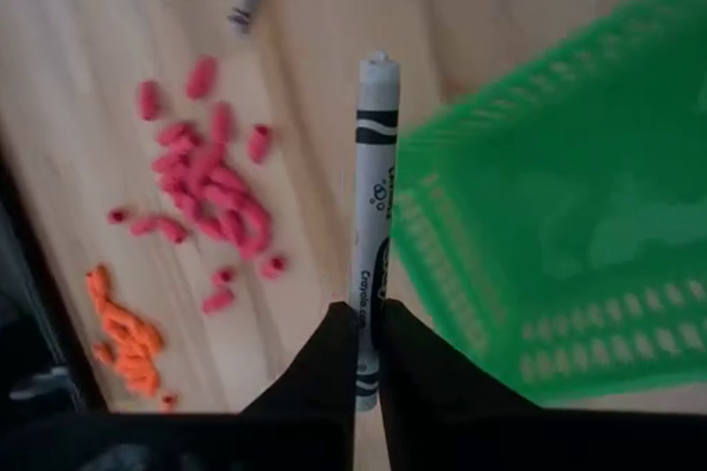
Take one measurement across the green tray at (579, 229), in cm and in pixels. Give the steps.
Actual size: about 12.1 cm
Opposite edges: (580, 32), (580, 396)
Size in the image = 396 - 32 = 364 px
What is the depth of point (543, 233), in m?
0.20
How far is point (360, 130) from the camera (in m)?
0.09
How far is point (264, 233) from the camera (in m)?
0.27
